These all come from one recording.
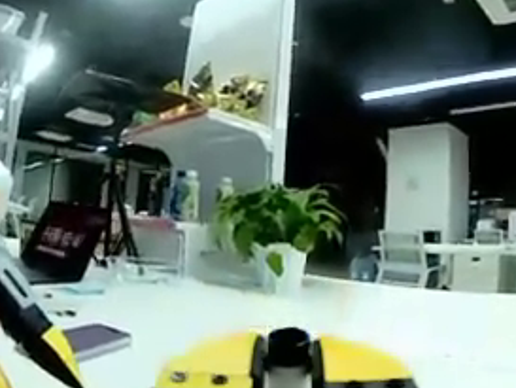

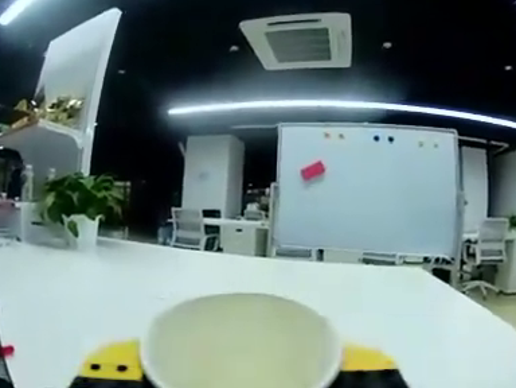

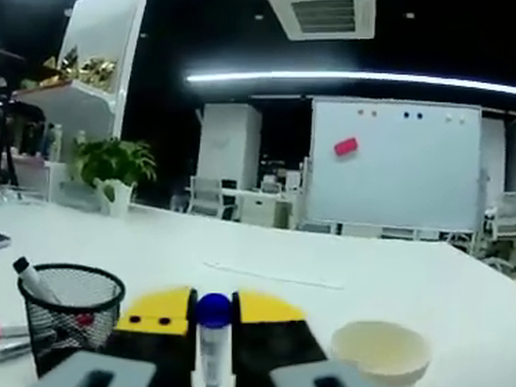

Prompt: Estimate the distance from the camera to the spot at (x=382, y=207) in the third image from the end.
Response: About 20 feet

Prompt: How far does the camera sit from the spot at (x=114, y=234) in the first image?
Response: About 4 feet

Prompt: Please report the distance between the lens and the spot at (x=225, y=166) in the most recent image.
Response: About 20 feet

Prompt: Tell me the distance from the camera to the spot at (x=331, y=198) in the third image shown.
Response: About 4 feet

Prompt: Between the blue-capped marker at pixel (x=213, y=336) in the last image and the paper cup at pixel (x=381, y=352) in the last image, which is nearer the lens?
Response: The blue-capped marker

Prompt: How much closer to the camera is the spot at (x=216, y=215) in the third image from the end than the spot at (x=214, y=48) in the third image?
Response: 8 feet

